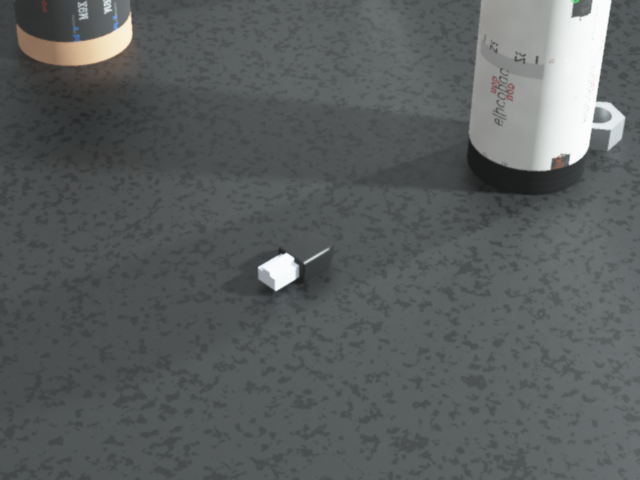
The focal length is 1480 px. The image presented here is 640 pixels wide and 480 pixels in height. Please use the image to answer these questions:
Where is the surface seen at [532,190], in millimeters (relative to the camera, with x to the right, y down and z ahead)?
(105, -25, 733)

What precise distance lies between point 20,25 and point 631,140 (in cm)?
34.1

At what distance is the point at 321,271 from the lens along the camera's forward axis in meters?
0.683

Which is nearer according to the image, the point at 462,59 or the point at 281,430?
the point at 281,430

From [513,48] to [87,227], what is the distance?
0.219 m

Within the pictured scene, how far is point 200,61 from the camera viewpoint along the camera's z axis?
0.831 metres

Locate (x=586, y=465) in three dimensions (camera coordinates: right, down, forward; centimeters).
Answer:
(10.6, 9.0, 59.1)

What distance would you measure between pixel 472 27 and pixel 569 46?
0.187 m

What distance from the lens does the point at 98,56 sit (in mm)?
827

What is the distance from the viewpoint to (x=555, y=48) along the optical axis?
683mm

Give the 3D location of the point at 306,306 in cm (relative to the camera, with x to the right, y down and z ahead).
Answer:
(-0.6, 3.0, 66.5)

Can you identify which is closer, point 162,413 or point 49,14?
point 162,413

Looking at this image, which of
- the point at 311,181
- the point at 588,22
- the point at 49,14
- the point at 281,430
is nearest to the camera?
the point at 281,430

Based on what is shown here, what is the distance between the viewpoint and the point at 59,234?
27.71 inches

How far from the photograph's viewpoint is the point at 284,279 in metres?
0.670

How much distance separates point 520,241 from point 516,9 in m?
0.110

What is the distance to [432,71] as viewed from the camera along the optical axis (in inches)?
32.54

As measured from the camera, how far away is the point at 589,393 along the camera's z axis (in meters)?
0.624

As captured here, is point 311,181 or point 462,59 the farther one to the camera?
point 462,59

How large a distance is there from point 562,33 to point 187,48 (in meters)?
0.248

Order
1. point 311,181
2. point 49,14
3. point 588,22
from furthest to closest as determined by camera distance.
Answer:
point 49,14 > point 311,181 > point 588,22

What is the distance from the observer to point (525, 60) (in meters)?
0.690

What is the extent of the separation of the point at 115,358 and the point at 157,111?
0.639ft
